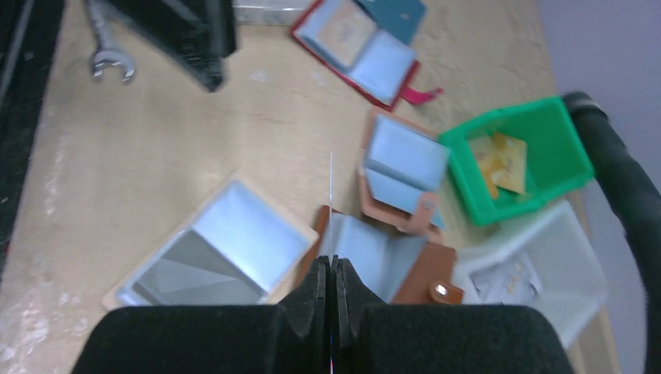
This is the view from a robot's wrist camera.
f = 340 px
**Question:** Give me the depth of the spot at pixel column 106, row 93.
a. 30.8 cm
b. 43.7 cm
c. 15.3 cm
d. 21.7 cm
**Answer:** a.

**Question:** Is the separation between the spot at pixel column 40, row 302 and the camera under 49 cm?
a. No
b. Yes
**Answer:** b.

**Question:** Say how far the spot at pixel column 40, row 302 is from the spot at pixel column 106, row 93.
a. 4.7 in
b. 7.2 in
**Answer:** b.

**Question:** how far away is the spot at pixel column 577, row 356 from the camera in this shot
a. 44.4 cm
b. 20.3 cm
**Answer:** a.

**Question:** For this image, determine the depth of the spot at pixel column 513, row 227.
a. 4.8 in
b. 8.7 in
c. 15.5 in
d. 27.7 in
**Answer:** c.

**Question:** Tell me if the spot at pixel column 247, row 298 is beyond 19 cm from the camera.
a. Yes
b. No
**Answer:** a.

